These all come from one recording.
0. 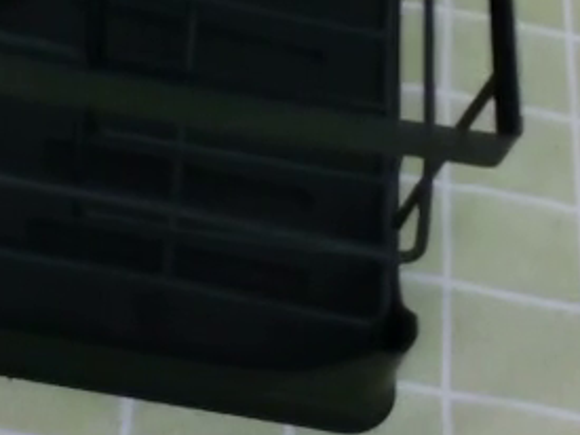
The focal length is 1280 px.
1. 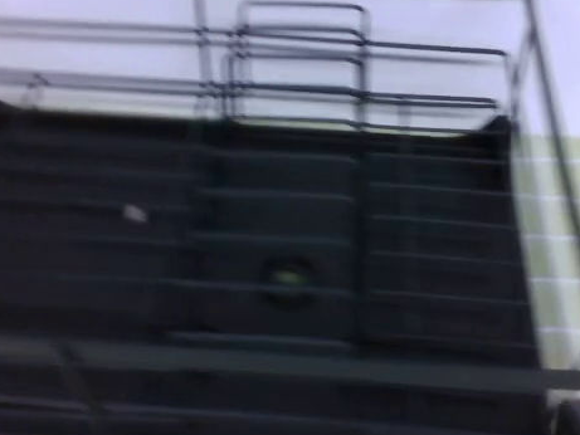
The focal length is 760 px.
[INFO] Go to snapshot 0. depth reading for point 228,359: 37.6 cm.
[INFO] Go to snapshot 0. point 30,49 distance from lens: 42.4 cm.
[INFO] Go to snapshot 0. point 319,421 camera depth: 38.4 cm.
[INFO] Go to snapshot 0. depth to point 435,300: 42.2 cm.
